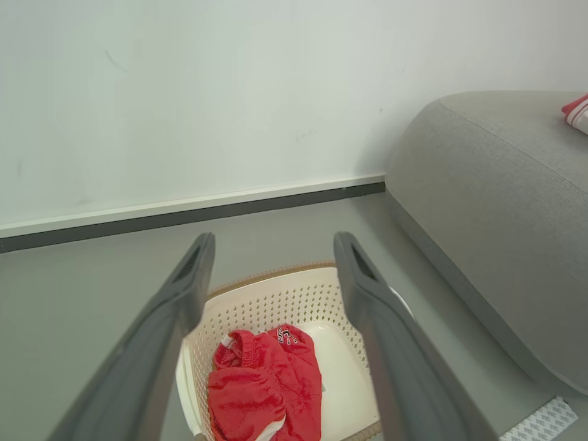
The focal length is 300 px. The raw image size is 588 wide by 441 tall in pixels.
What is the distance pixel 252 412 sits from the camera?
1.244 ft

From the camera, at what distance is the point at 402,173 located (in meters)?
0.678

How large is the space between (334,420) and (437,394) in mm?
460

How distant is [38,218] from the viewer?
1.804ft

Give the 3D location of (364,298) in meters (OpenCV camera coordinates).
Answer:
(0.021, 0.023, 0.089)

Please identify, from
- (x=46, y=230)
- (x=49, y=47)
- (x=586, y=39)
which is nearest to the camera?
(x=49, y=47)

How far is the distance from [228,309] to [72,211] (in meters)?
0.408

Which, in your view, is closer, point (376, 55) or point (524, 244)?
point (524, 244)

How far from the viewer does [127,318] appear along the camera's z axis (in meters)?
0.508

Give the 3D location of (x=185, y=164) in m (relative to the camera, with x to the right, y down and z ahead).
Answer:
(-0.227, -0.117, 0.616)

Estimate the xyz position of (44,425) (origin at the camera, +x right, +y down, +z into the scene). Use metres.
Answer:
(-0.348, 0.287, 0.363)

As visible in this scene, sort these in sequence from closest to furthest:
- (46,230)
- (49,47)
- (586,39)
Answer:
(49,47) → (46,230) → (586,39)

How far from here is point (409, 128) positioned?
66.1 cm

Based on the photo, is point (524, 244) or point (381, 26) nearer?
point (524, 244)

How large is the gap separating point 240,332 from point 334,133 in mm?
494

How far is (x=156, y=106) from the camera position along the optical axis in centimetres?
52.4

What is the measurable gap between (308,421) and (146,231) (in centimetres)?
52.1

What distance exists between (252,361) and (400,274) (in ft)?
1.292

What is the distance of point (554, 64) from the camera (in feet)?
2.775

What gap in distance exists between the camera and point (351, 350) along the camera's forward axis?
51.5 cm

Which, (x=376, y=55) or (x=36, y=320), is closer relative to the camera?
(x=36, y=320)

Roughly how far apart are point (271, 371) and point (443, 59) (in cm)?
75.0

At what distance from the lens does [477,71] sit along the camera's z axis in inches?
30.22
